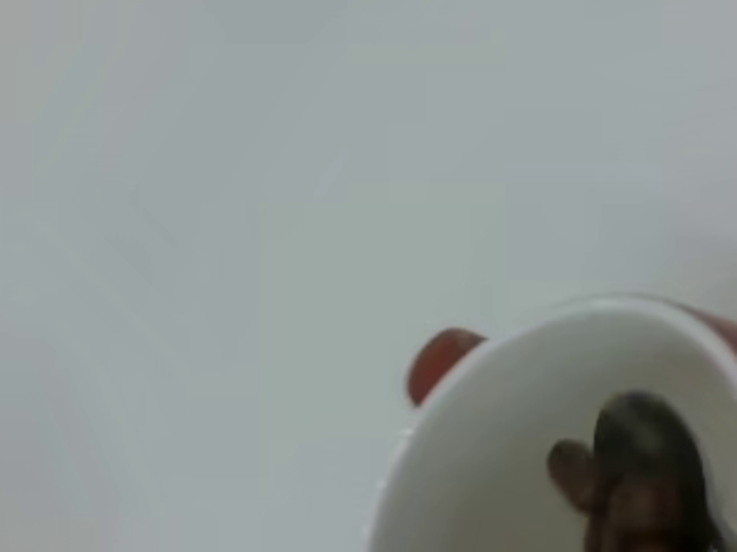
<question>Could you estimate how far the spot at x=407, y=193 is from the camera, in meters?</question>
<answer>0.419 m.</answer>
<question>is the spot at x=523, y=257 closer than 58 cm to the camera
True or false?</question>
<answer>True.</answer>
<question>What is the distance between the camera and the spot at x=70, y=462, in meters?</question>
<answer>0.494 m.</answer>
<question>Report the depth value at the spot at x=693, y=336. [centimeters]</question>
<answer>21.2 cm.</answer>
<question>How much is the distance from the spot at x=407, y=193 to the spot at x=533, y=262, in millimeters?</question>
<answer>59 mm.</answer>
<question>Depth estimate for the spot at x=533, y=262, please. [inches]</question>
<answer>14.7 in.</answer>
